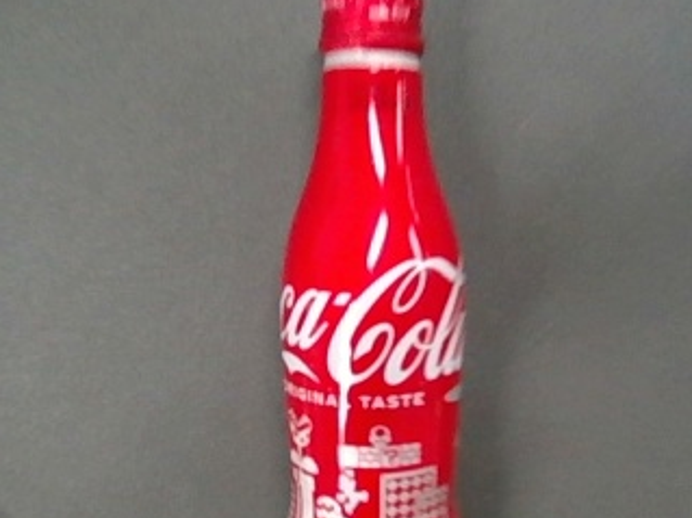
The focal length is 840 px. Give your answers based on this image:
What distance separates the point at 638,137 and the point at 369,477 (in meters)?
0.136

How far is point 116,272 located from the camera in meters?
0.265

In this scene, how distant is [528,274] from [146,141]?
0.410ft

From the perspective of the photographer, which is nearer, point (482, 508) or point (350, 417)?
point (350, 417)

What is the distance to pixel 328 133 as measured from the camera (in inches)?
8.60

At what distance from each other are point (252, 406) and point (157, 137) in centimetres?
8.9

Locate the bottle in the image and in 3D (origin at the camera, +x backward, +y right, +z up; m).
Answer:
(376, 360), at (-0.212, 0.008, -0.026)

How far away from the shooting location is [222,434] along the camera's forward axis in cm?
27.0

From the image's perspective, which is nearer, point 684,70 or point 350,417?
point 350,417

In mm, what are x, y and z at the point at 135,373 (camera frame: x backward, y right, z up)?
(-267, -67, -37)

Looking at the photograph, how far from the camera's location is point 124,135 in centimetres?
26.1

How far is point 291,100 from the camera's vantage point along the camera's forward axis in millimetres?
260

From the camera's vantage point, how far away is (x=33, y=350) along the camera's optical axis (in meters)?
0.266

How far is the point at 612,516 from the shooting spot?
0.896 feet

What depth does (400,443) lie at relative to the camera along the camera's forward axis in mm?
215

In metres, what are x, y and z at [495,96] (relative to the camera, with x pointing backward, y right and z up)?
(-0.260, 0.046, 0.049)

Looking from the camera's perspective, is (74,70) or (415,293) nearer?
(415,293)

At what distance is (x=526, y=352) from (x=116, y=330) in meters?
0.131
